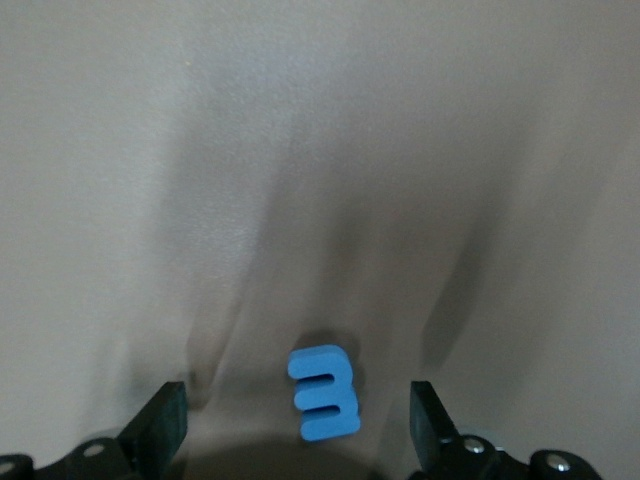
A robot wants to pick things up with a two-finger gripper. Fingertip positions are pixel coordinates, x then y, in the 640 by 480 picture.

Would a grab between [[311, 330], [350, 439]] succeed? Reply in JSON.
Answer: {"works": true}

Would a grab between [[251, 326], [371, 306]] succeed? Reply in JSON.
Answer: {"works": false, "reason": "misses"}

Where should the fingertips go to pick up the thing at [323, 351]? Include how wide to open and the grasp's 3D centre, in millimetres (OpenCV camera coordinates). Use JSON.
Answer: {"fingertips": [[266, 399], [382, 379]], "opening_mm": 47, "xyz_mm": [0, 58, 154]}

